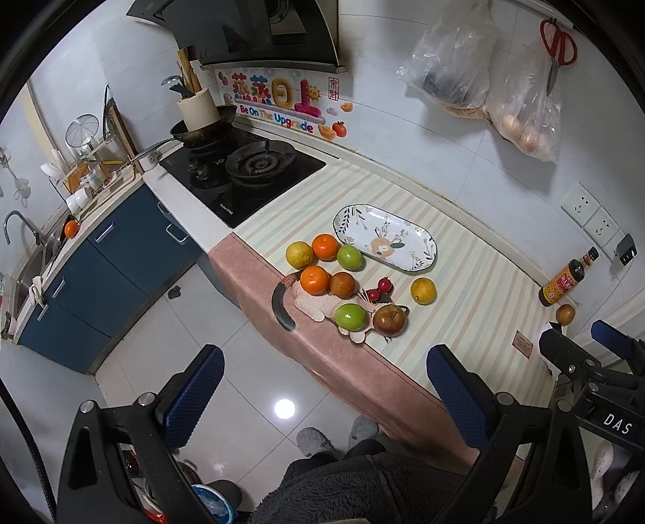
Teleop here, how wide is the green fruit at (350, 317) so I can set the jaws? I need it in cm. 6.2 cm
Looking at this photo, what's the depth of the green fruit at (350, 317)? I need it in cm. 47.9 cm
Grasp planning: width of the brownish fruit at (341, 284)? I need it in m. 0.054 m
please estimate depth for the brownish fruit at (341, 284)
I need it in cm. 51.2 cm
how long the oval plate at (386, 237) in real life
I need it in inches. 10.9 in
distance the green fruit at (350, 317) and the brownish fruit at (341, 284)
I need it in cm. 7.2 cm
